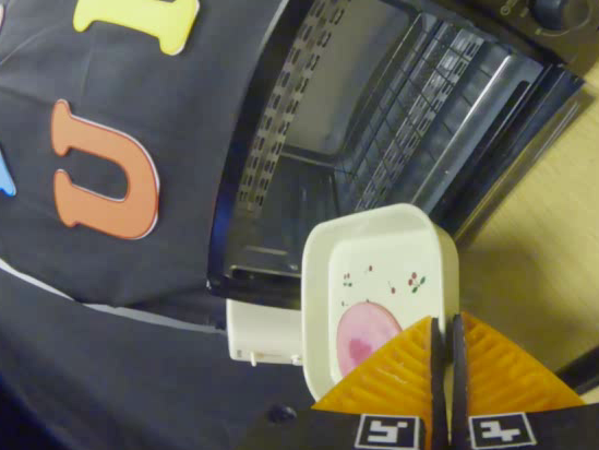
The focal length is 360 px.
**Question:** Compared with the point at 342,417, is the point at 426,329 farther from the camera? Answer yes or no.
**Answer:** yes

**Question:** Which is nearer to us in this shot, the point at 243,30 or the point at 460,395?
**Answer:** the point at 460,395

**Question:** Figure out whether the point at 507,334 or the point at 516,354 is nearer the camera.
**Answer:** the point at 516,354

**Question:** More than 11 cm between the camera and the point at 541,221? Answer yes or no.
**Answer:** yes

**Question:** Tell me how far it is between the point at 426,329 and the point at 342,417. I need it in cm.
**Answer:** roughly 6.7 cm

